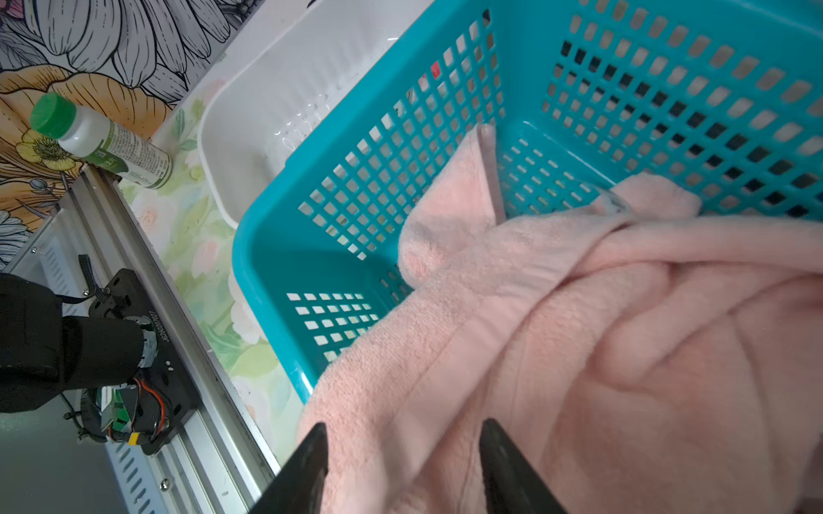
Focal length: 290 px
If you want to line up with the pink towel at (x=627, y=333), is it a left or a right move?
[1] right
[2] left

[1] right

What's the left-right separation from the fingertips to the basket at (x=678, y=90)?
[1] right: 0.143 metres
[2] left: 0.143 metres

[1] right: 0.143 metres

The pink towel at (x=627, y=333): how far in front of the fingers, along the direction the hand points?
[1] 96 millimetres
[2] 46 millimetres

[2] 46 millimetres

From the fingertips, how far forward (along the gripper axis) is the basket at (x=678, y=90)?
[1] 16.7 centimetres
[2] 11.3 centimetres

[2] 11.3 centimetres

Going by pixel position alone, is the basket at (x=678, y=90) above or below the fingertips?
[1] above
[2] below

[1] above

